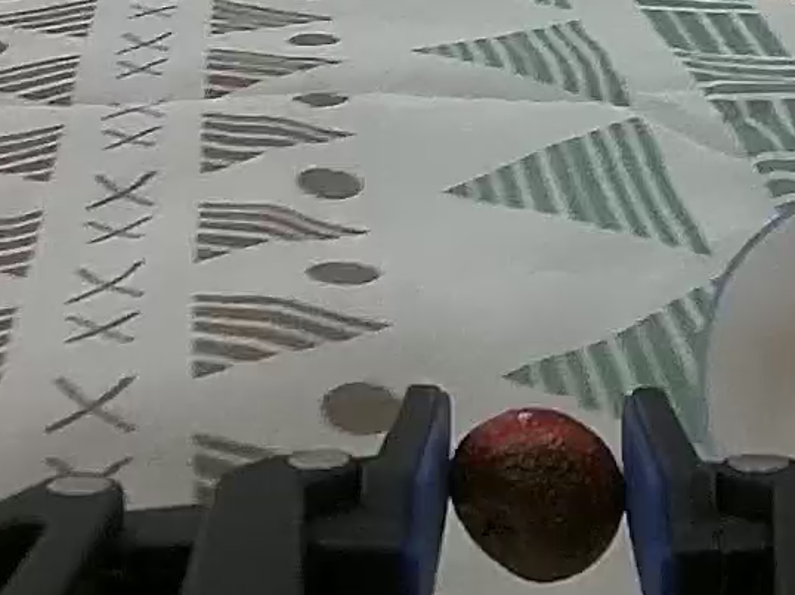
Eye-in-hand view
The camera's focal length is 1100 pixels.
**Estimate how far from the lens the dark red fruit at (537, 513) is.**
approx. 4.9 inches

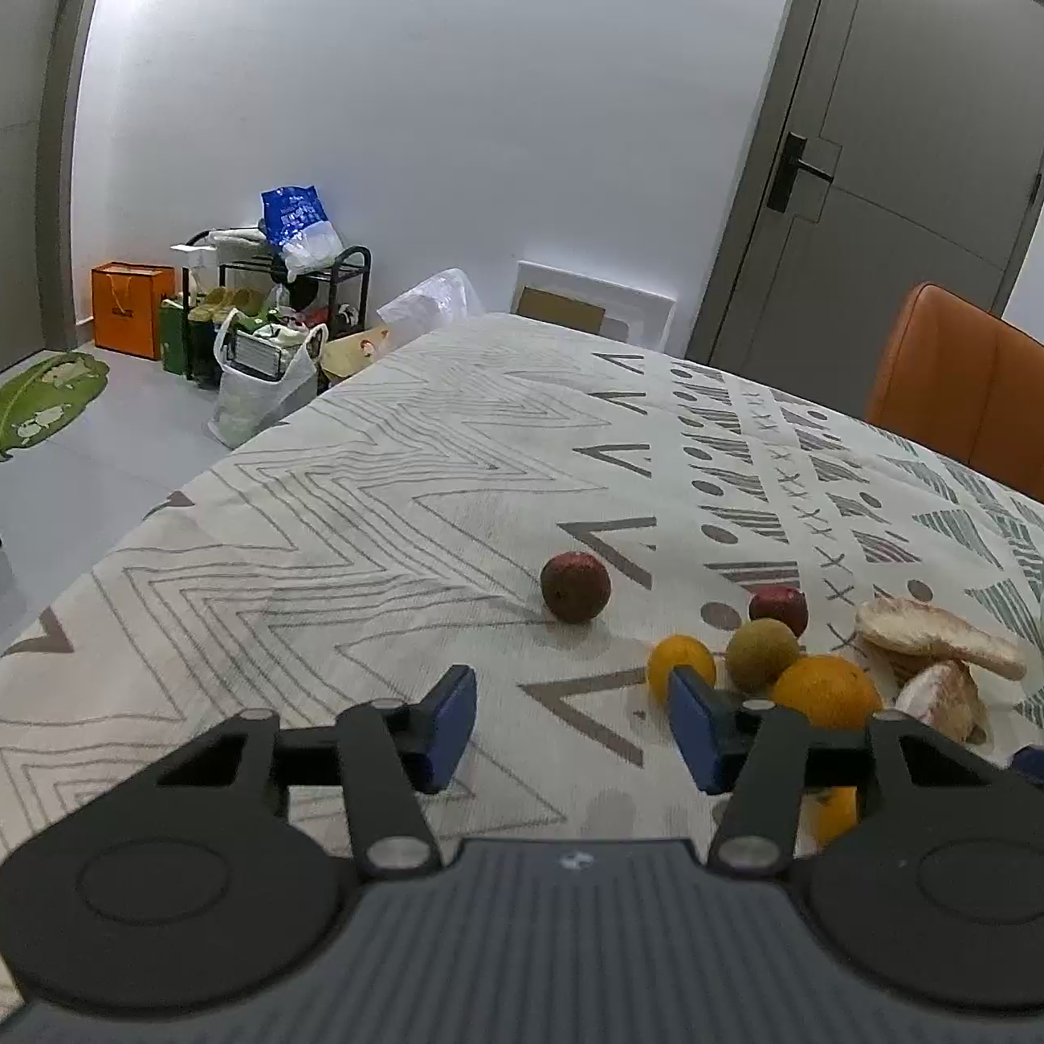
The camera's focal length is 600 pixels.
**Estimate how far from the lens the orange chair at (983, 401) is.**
approx. 28.0 inches

